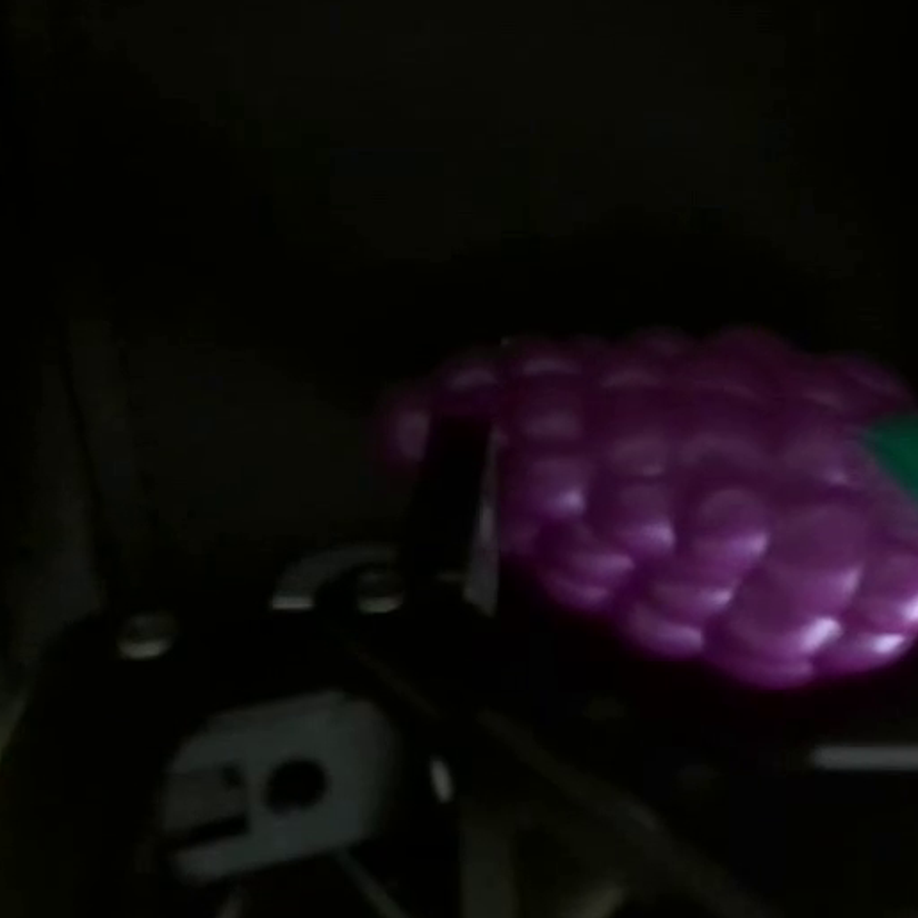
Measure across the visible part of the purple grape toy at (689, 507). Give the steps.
Actual size ≈ 4.5 cm
Edges: (651, 653), (736, 329)
Size in the image = √((736 - 651)² + (653 - 329)²) = 335 px
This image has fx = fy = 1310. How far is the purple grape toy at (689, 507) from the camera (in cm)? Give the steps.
Distance from the camera = focal length · actual size / size in the image = 1310 · 4.5 / 335 = 17.6 cm
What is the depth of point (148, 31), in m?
0.166
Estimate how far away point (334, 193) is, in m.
0.179
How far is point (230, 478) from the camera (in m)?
0.190
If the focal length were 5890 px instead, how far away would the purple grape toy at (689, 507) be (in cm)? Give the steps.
Distance from the camera = focal length · actual size / size in the image = 5890 · 4.5 / 335 = 79.1 cm
